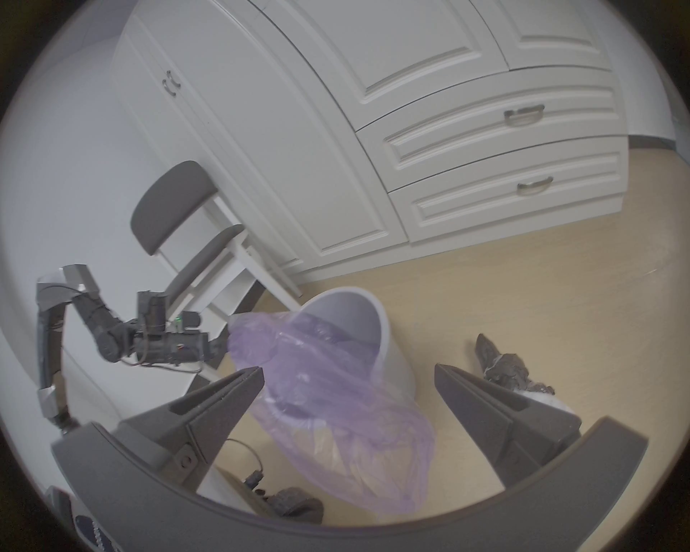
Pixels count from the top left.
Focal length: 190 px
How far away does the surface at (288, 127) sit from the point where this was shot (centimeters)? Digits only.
41.0

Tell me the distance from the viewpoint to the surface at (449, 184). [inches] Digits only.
16.3

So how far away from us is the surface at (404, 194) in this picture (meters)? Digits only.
0.473

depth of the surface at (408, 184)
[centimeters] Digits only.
45.2

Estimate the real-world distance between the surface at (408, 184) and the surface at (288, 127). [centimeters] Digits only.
36.3

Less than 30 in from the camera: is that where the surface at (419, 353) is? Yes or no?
Yes

